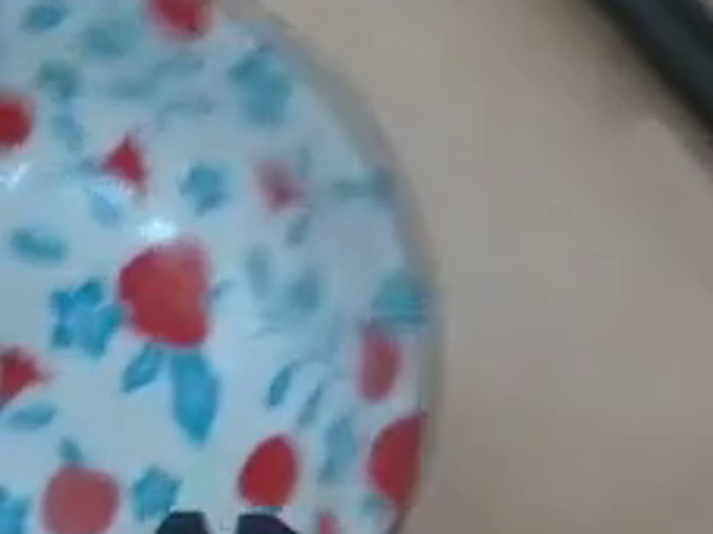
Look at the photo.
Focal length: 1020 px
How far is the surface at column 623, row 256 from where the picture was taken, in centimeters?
22.1 centimeters
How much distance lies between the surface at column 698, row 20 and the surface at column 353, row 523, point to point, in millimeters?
287 millimeters
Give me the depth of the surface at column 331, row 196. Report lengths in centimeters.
15.5 centimeters
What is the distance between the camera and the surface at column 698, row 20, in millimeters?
382 millimeters
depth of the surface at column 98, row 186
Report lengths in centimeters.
17.1 centimeters
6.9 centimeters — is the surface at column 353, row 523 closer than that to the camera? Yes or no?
no
